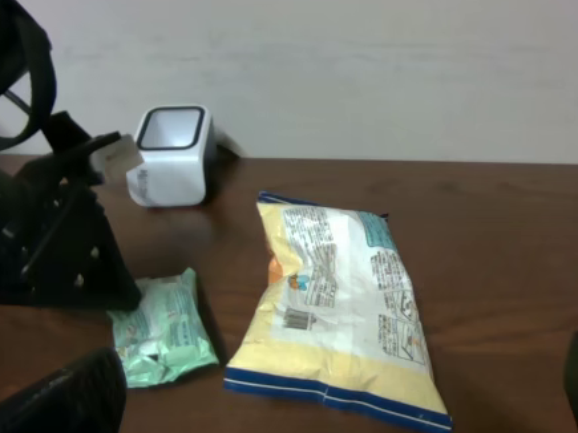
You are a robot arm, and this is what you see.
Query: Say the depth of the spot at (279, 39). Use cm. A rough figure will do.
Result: Depth: 54 centimeters.
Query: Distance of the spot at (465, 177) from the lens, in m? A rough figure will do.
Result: Somewhere near 0.53 meters.
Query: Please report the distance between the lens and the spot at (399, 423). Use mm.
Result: About 242 millimeters from the camera.
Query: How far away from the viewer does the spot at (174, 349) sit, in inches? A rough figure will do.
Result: Depth: 11 inches.
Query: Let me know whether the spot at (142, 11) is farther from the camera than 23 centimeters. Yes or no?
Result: yes
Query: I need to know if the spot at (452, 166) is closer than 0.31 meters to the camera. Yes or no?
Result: no
